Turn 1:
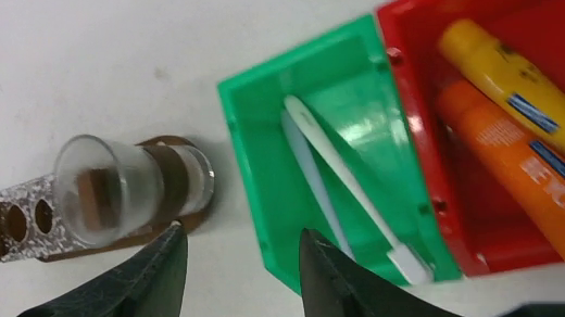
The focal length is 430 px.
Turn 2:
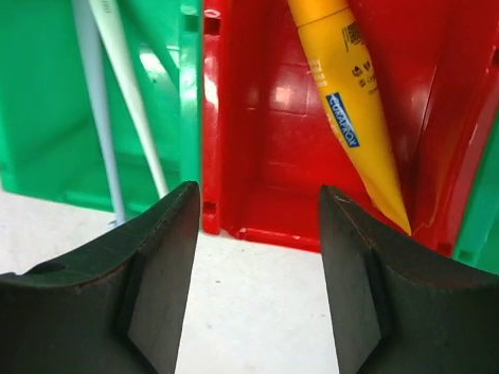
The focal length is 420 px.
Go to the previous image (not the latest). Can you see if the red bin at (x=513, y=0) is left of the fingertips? No.
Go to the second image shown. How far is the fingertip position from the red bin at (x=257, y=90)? About 0.108 meters.
